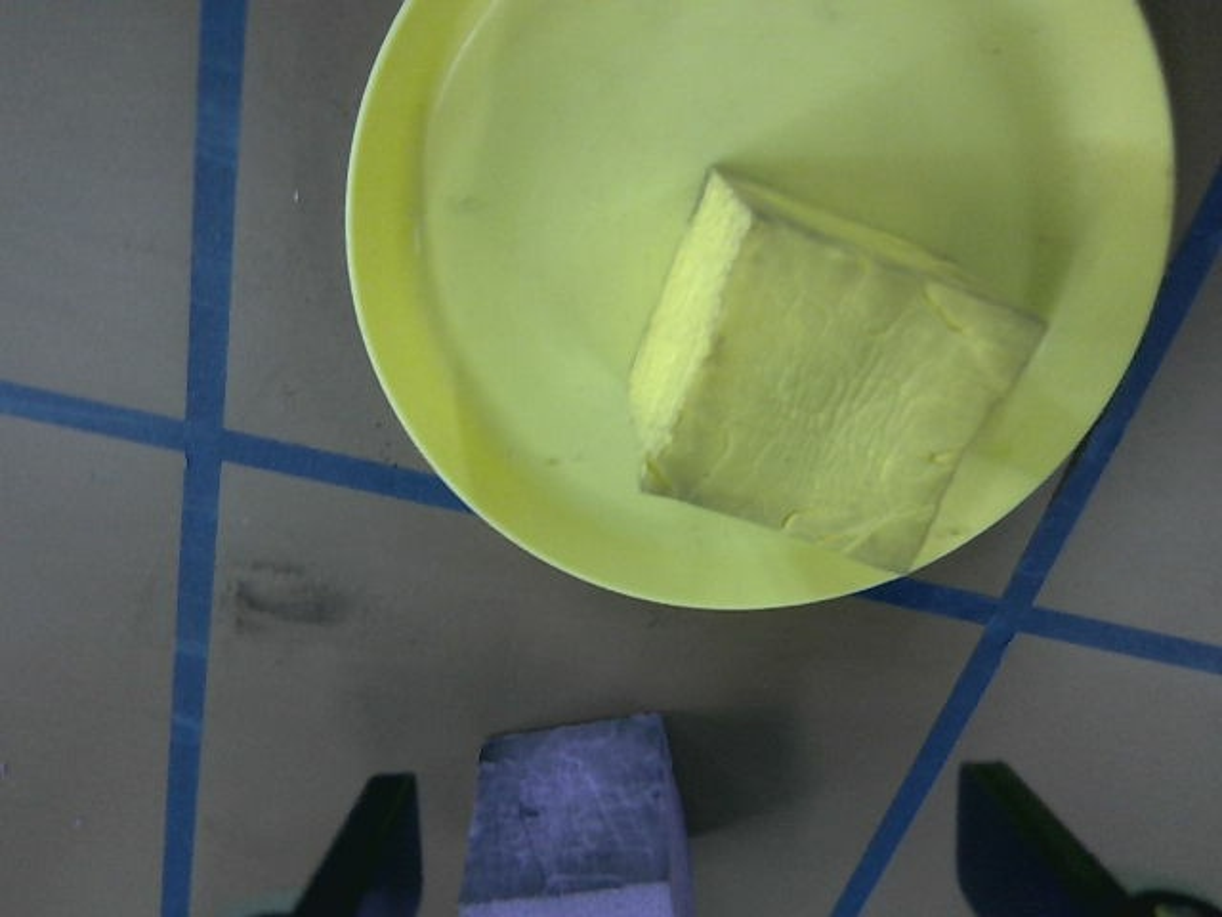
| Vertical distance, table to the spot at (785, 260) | 6 cm |
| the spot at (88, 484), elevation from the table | 0 cm |
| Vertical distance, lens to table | 22 cm |
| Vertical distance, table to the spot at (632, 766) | 2 cm |
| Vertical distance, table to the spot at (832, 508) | 6 cm |
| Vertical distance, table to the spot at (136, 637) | 0 cm |
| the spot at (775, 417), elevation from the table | 6 cm |
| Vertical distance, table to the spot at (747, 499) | 6 cm |
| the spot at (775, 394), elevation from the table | 6 cm |
